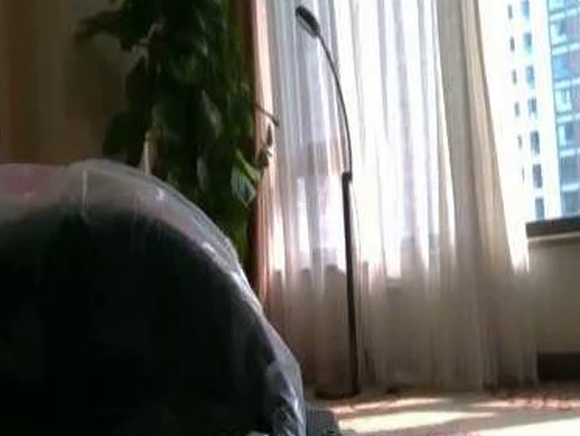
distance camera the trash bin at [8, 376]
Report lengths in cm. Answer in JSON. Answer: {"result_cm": 20.2}
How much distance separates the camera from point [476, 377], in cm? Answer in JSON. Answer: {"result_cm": 223.2}
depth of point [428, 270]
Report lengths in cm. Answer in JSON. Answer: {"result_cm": 240.2}
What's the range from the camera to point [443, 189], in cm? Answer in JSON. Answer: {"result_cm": 238.3}
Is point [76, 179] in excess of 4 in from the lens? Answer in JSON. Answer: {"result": true}
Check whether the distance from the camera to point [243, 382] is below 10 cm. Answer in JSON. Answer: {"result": false}
